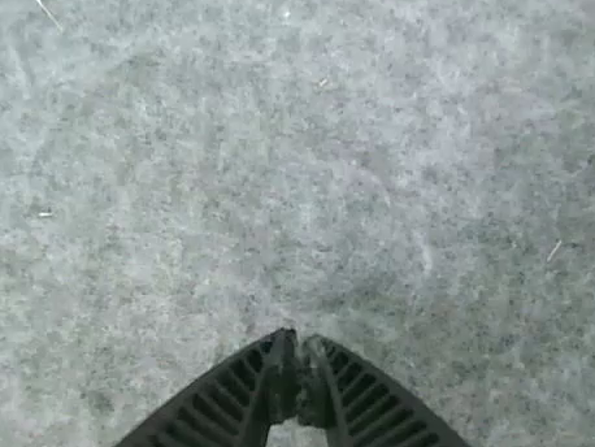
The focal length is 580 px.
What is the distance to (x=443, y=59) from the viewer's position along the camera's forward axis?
14.4 cm

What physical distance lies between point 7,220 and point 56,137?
0.024 m

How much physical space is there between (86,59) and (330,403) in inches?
4.28

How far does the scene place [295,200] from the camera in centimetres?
14.3

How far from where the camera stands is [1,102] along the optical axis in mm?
159

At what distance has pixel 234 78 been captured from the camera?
0.151 metres

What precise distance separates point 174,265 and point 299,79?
2.17 inches

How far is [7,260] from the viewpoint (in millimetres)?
150

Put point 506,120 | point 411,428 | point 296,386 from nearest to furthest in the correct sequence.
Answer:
point 411,428, point 296,386, point 506,120

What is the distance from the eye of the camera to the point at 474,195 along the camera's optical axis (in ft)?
0.447

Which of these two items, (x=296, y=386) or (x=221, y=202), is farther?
(x=221, y=202)

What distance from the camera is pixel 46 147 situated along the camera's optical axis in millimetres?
155

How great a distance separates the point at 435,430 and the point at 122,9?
13.0 cm

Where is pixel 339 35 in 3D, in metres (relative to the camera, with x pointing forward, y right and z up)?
(0.149, 0.011, 0.047)

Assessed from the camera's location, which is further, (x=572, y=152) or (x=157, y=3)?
(x=157, y=3)

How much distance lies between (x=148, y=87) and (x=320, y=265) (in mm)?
63

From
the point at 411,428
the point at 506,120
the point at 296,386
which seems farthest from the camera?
the point at 506,120

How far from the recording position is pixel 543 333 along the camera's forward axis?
12.8 centimetres

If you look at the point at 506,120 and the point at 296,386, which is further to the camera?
the point at 506,120

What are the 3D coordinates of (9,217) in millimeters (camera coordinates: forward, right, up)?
(152, -71, 1)

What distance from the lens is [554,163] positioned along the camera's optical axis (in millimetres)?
135

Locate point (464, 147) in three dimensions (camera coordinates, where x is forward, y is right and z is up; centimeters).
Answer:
(13.9, 4.0, 1.8)
